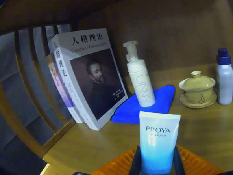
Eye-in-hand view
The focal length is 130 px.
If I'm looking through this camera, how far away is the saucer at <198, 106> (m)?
0.214 m

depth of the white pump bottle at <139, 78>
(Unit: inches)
11.4 in

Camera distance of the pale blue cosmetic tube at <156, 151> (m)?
0.109 m

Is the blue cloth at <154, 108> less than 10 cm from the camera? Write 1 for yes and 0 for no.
0

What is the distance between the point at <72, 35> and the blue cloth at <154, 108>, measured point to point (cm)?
26.7 cm

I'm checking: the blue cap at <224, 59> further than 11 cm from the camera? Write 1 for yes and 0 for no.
1

